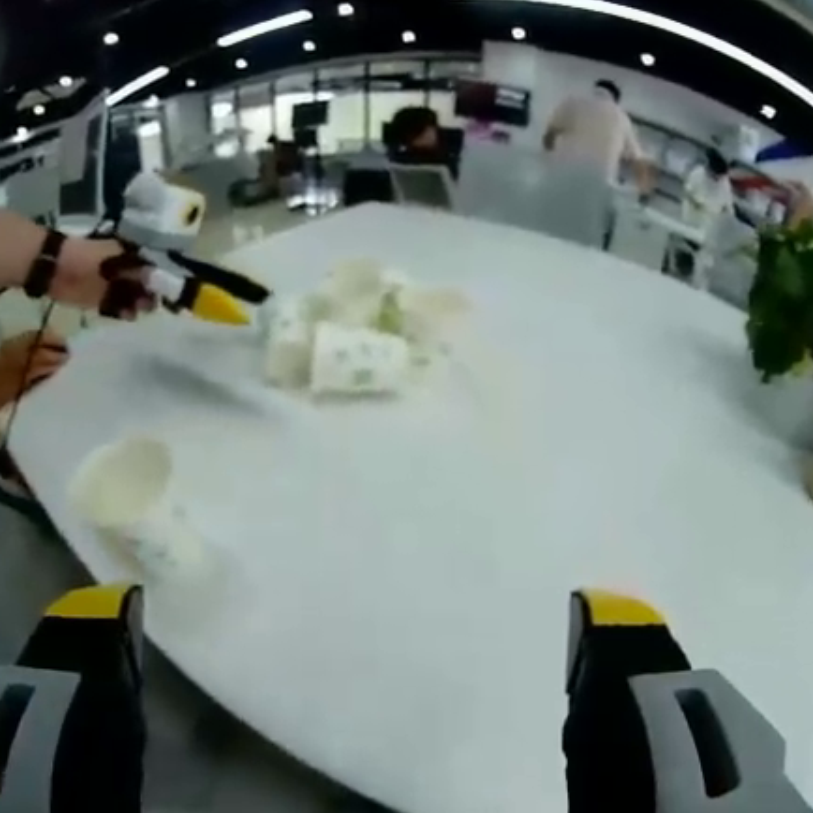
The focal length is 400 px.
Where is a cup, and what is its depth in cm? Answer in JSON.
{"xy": [354, 360], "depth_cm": 34.9}
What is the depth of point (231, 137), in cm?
434.8
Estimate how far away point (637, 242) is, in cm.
193.7
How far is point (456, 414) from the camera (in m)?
0.36
